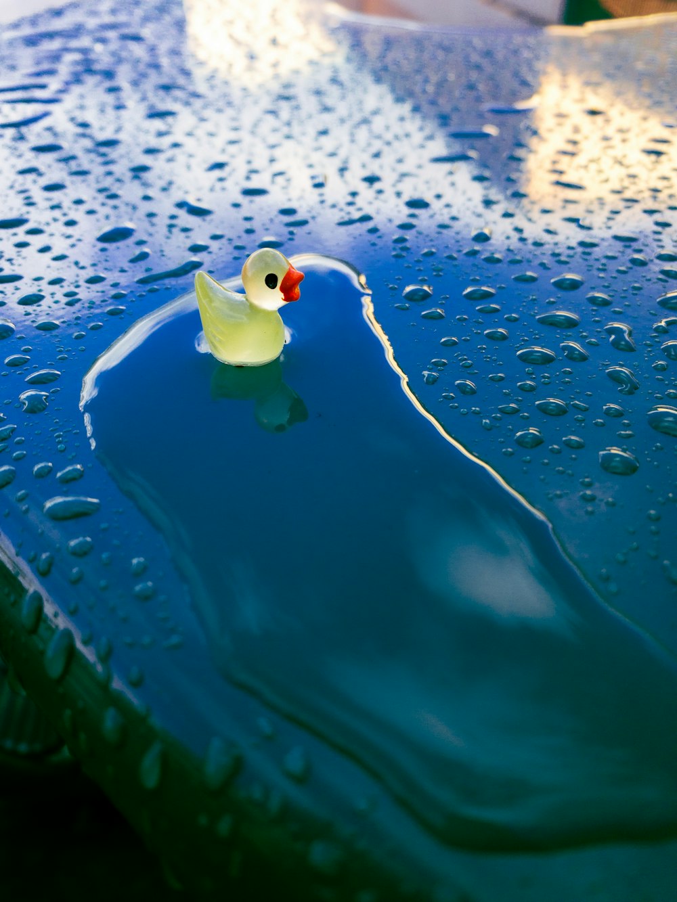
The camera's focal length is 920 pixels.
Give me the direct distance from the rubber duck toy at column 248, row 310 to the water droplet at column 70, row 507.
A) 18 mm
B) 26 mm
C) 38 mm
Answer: C
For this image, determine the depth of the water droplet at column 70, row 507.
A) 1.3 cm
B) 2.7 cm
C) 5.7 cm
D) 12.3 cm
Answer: D
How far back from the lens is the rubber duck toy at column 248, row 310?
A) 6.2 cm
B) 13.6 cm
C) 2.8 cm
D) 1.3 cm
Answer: B
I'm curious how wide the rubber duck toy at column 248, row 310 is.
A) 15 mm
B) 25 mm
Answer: A
